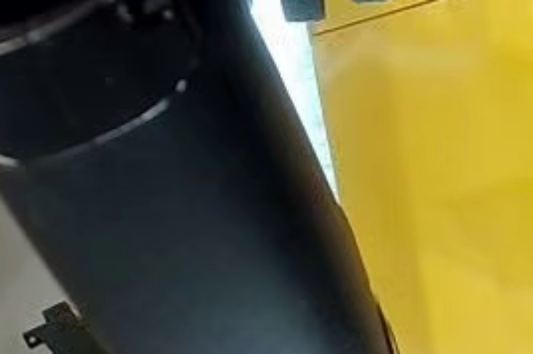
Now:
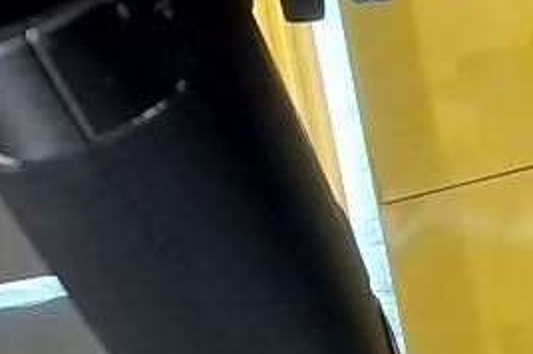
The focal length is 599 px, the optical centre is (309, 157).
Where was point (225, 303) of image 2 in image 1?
on the gripper
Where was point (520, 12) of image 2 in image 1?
out of view
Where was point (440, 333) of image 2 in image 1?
[368, 166]
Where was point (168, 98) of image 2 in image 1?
on the gripper
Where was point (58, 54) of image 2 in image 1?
on the gripper
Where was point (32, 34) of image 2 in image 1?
on the gripper
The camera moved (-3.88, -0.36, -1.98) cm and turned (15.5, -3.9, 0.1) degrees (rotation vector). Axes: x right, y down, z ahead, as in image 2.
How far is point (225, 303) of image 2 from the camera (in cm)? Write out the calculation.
In image 1: it moves with the camera, so can't triangulate
Depth by eye ~ 7.1 cm
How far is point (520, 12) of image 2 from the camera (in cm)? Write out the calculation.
In image 1: out of view, so can't triangulate
Depth by eye ~ 63.1 cm
